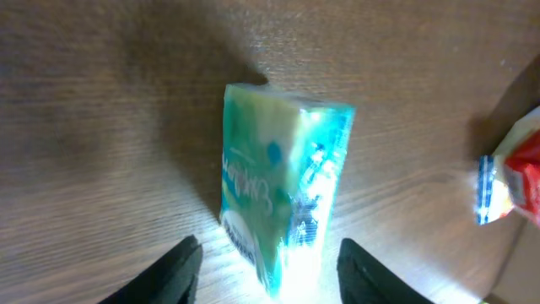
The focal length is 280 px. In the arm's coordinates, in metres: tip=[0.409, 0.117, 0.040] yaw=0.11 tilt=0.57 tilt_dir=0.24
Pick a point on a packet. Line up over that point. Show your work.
Packet: pixel (285, 129)
Spot straight below the gripper: (264, 249)
Gap right in the image ≈ 0.006 m
Gap up in the image ≈ 0.043 m
Image right, in the arm's axes = (cos(yaw), sin(yaw)) = (cos(0.11), sin(0.11)) = (0.994, 0.110)
Image up, in the arm's axes = (-sin(yaw), cos(yaw)) = (-0.110, 0.994)
Move = gap right × image right + gap up × image up = 0.006 × (0.994, 0.110) + 0.043 × (-0.110, 0.994) = (0.001, 0.043) m
Target = tip + move = (0.409, 0.117) + (0.001, 0.043) = (0.410, 0.160) m
Distance to move = √(0.001² + 0.043²) = 0.043 m
Lined up to begin with (within 0.02 m)? 0.043 ≥ 0.02, so no
